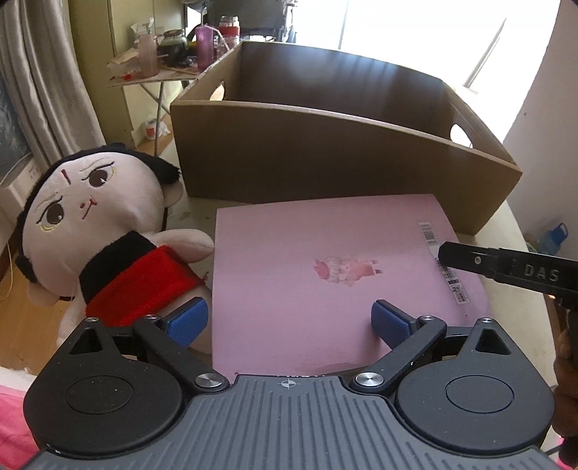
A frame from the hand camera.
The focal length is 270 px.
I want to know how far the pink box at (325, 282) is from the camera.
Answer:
17.1 cm
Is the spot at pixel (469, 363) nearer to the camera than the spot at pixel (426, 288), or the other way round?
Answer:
the spot at pixel (469, 363)
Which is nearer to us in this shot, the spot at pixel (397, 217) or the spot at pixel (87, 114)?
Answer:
the spot at pixel (397, 217)
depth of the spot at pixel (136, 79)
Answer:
72.0 cm
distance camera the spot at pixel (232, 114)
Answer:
19.0 cm
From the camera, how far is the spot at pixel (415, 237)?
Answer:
19.6 cm
